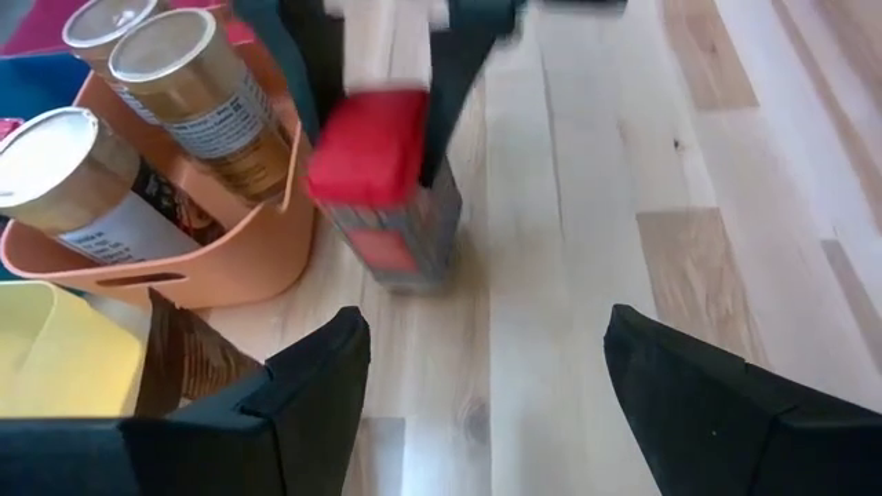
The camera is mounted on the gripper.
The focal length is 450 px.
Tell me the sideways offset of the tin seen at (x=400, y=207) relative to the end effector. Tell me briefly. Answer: 0.028 meters to the left or so.
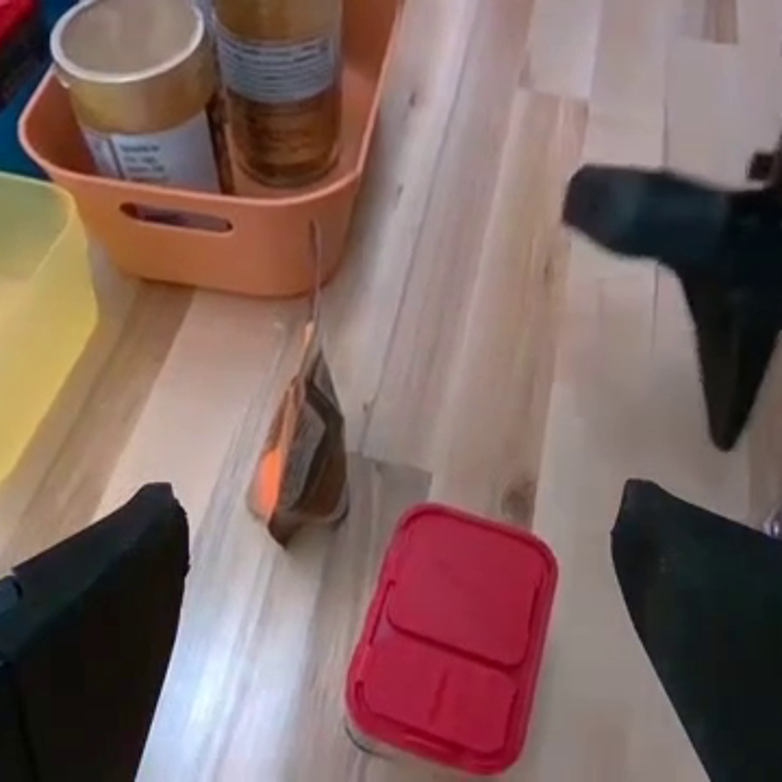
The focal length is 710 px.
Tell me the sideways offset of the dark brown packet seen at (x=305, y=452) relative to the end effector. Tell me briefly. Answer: 0.021 meters to the left or so.
